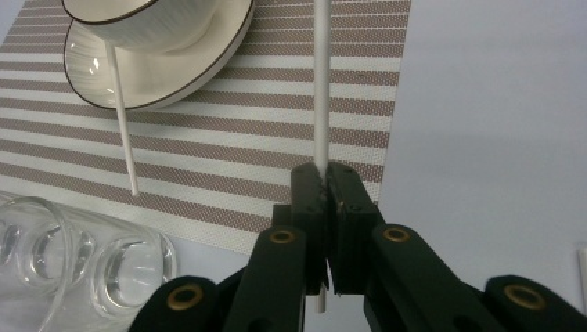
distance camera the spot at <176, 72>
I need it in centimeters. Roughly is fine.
25cm
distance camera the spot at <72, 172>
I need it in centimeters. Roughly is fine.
26cm
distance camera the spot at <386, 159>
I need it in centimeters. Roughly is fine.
19cm
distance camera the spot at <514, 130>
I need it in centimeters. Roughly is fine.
17cm
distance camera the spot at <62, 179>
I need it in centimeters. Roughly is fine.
26cm
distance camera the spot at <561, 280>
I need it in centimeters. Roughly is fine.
15cm
